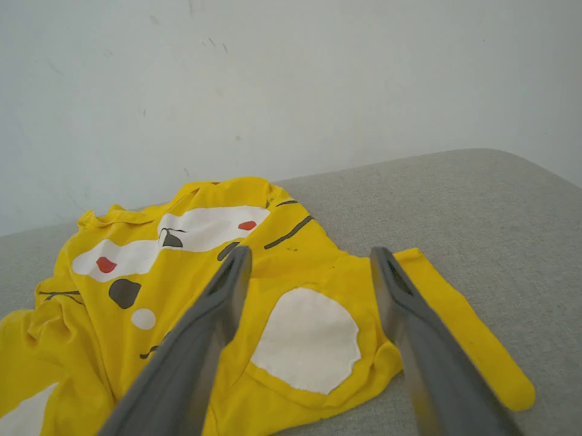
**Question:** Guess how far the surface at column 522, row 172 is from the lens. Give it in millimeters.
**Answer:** 346 millimeters

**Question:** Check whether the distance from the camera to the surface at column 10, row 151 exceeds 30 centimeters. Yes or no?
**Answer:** Yes

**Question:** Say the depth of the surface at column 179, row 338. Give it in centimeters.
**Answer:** 7.1 centimeters

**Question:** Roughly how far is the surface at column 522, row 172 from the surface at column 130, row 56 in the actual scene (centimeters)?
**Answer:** 62.0 centimeters

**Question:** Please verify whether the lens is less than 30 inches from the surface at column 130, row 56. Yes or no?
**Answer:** Yes

